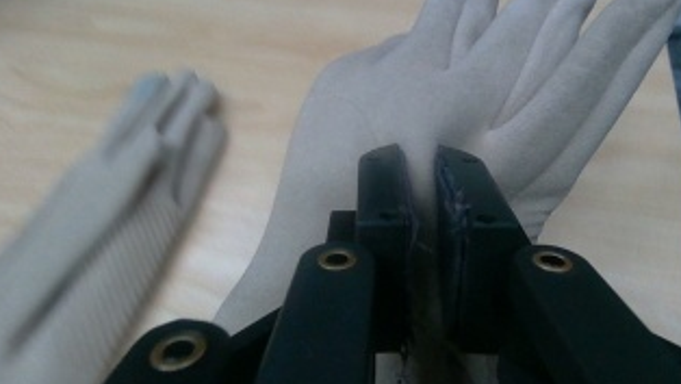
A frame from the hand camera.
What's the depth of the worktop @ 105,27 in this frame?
I'd say 0.344 m.
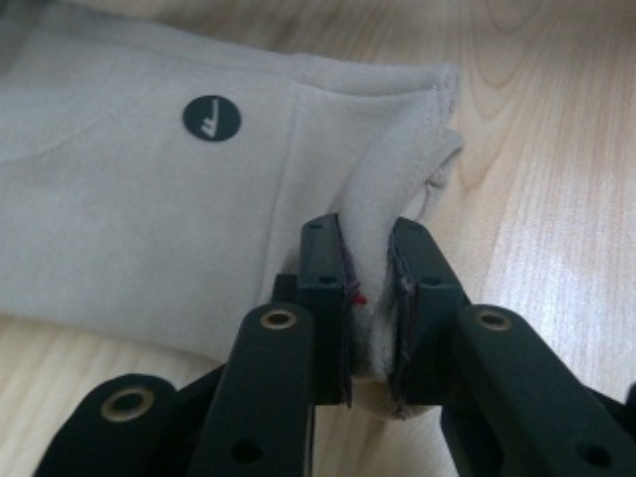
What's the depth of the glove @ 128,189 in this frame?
I'd say 0.129 m.
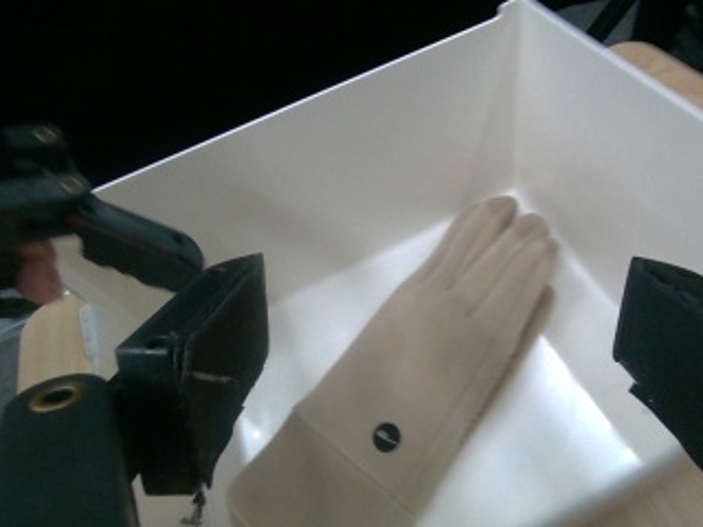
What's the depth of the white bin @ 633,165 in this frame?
I'd say 0.218 m.
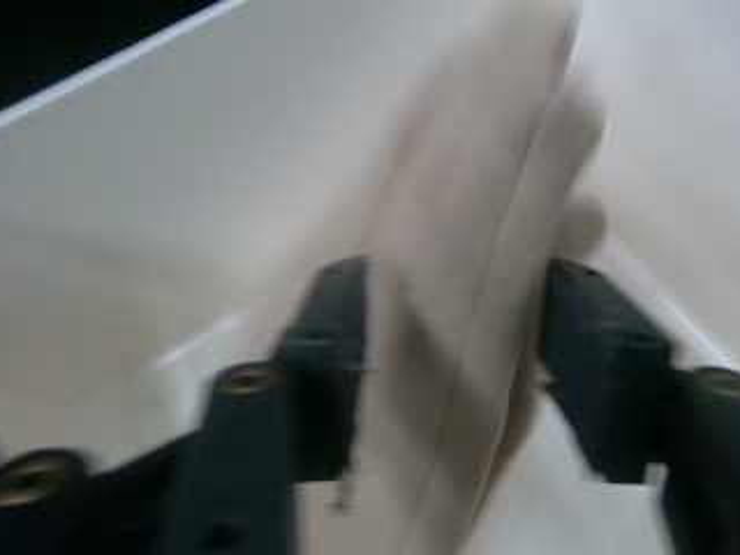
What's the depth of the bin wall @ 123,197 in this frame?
I'd say 0.182 m.
